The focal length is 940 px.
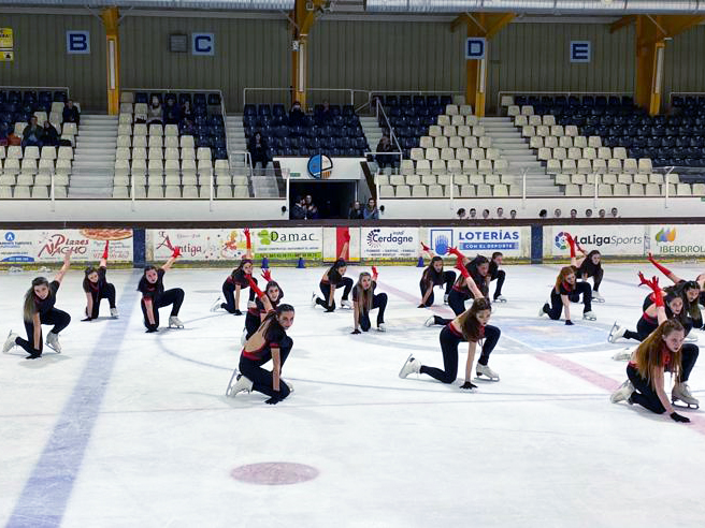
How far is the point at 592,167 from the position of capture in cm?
3448

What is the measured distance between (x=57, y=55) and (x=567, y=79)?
21733 millimetres

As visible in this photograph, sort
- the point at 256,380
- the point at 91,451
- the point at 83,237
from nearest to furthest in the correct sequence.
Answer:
the point at 91,451, the point at 256,380, the point at 83,237

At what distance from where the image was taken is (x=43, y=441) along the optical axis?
8397 mm

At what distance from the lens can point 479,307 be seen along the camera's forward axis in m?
10.2

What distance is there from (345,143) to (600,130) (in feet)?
34.9

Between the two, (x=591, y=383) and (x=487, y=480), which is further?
(x=591, y=383)

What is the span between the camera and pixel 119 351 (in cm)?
1328

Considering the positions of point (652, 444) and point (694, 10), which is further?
point (694, 10)

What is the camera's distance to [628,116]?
3886cm

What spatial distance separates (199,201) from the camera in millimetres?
28695

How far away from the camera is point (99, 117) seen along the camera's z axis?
1393 inches

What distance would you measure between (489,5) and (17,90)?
18871 millimetres

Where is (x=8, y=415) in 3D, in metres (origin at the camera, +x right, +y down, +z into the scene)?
(-3.45, 1.52, 9.36)

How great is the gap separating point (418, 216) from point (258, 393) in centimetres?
2036

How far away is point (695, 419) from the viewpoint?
30.7 ft

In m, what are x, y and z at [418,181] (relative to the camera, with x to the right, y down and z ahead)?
(2.18, -2.71, 30.98)

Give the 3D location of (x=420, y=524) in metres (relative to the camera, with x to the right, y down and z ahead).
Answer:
(0.46, 1.76, 6.33)

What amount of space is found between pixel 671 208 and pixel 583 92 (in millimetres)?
11406

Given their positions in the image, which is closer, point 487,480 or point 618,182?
point 487,480

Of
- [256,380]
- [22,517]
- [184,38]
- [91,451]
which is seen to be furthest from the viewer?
[184,38]

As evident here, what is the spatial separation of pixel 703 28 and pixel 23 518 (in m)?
41.8

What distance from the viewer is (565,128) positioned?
37.3m
